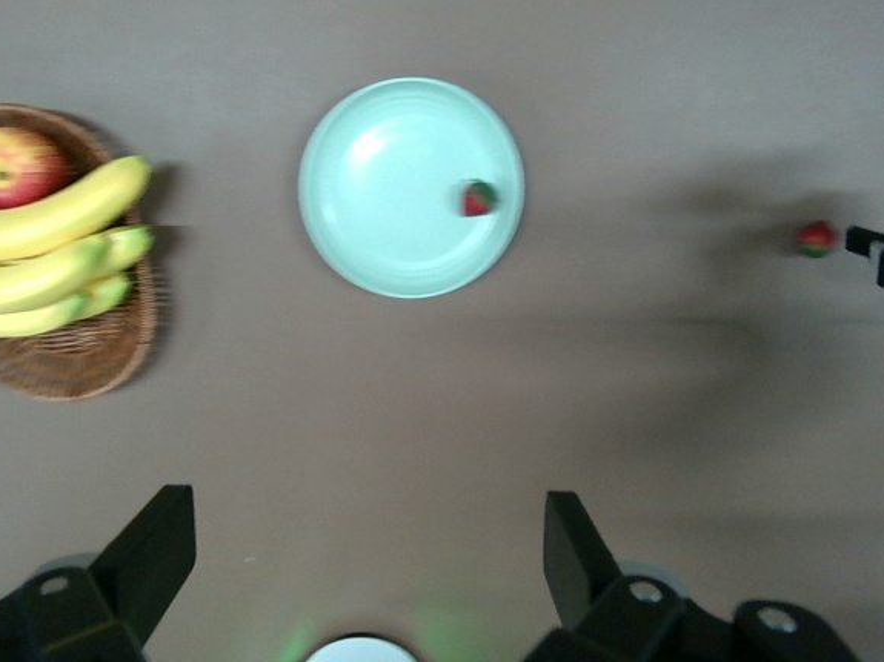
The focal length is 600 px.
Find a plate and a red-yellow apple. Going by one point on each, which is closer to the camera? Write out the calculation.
Plate: at (394, 155), depth ≈ 55.0 cm
Red-yellow apple: at (8, 166), depth ≈ 49.1 cm
Depths: 49.1 < 55.0
Closer: red-yellow apple
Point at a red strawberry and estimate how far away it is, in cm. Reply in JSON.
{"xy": [480, 197], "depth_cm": 53.9}
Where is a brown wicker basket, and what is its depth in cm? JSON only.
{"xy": [80, 361], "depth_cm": 59.5}
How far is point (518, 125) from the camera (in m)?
0.55
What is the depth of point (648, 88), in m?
0.54
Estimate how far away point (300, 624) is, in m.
0.68
